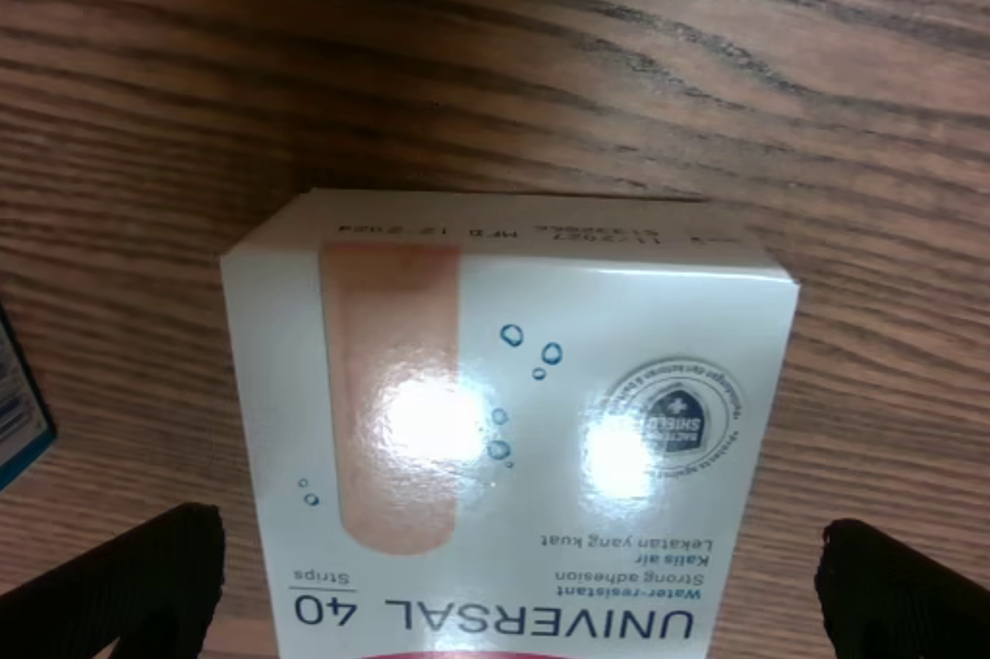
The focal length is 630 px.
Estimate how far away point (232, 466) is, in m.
0.141
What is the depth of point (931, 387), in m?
0.129
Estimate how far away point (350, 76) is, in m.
0.106
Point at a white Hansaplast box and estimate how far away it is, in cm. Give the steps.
Position in the image: (509, 348)
Endpoints: (246, 428), (764, 428)
Span in the image = 764 − 246 = 518 px
Physical span ≈ 7.9 cm
Distance from the camera = focal length × physical span / span in the image = 630 × 7.9 / 518 = 9.6 cm
